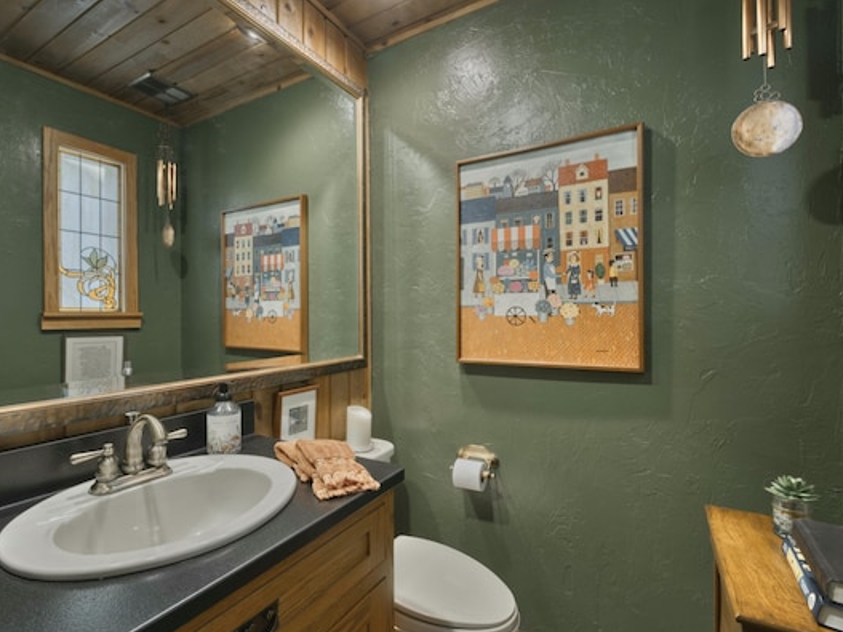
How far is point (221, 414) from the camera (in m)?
1.23
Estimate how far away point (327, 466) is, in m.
1.11
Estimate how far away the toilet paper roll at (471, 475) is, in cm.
159.2
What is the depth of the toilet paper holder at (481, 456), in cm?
166.2
